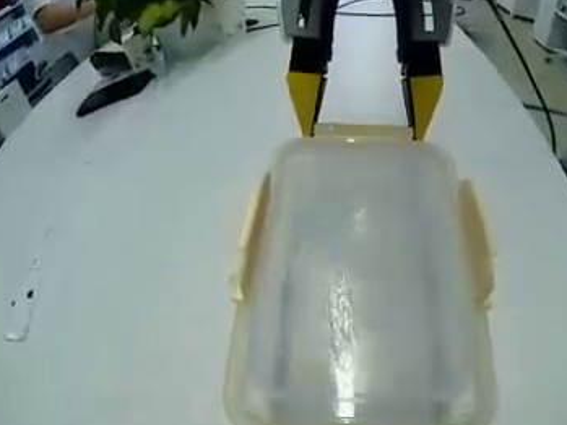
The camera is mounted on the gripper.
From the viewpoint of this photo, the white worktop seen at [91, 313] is 26.7 cm away.
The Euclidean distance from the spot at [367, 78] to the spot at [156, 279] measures 36.8 cm.
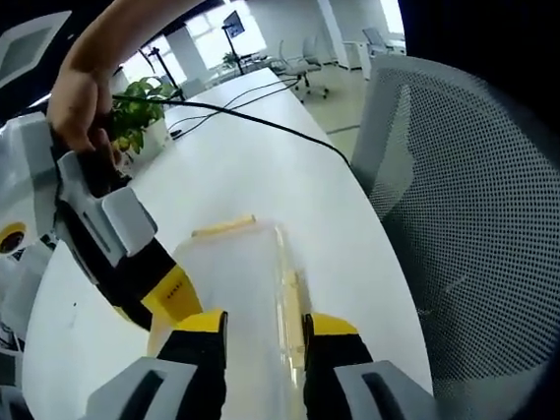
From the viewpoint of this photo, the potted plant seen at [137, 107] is 50.2 cm away.
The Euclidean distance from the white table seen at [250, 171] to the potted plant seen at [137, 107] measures 51.2 cm.
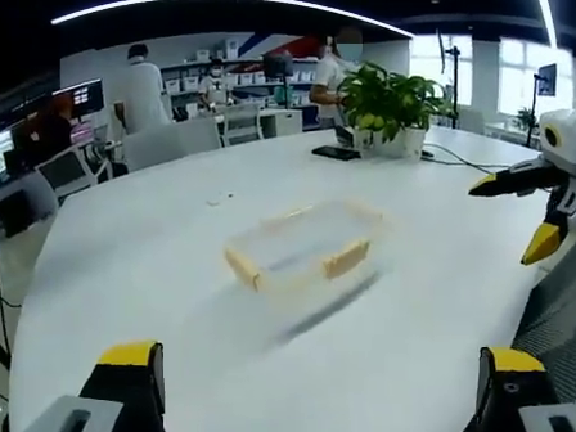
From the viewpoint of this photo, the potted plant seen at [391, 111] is 78.1 cm away.
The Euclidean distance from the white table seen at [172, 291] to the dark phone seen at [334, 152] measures 72.3 cm.
